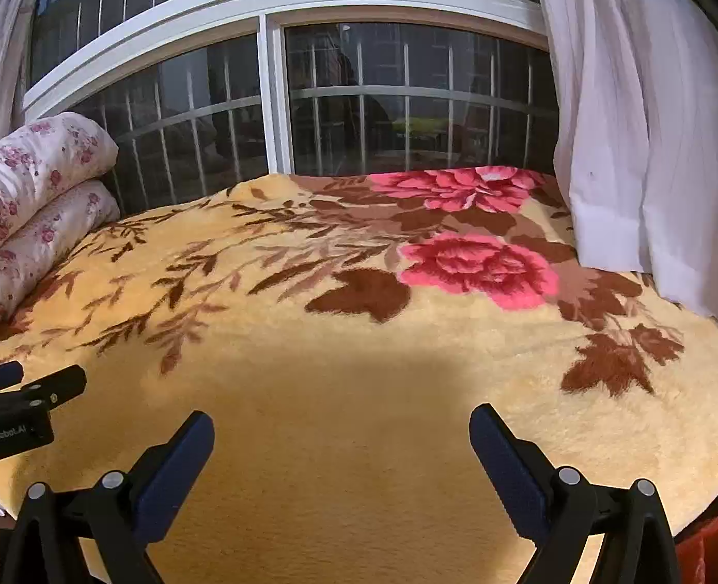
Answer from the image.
Q: Looking at this photo, what's the depth of pixel (209,464) in m?
A: 0.133
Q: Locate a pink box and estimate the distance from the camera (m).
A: No pink box in this image.
Q: I'm wondering how far pixel (214,574) is from the bed at (339,328). Measure in m.
A: 0.215
Q: Please compute the straight-line distance between pixel (192,134) and pixel (607,319). Measure in m.
A: 0.937
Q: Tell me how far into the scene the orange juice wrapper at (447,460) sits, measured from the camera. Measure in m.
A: Not visible.
